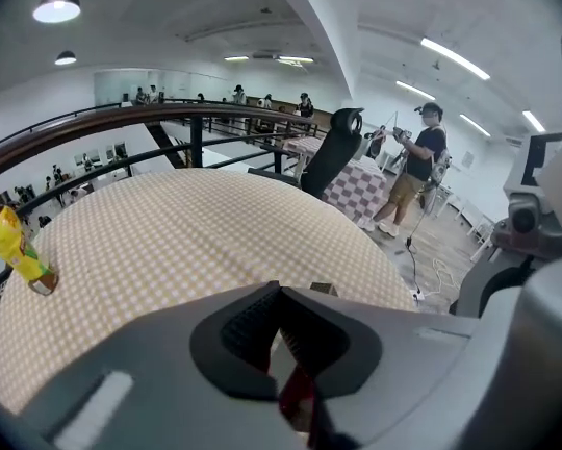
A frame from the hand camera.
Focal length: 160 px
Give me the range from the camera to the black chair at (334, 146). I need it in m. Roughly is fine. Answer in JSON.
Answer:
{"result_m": 0.87}
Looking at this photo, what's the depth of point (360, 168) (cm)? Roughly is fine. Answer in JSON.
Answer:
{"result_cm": 126}
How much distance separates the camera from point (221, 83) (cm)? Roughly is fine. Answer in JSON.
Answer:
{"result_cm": 522}
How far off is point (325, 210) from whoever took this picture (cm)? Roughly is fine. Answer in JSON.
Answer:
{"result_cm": 53}
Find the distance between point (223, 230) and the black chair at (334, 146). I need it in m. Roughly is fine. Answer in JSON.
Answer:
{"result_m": 0.85}
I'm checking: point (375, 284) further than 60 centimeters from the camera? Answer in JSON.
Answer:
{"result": false}
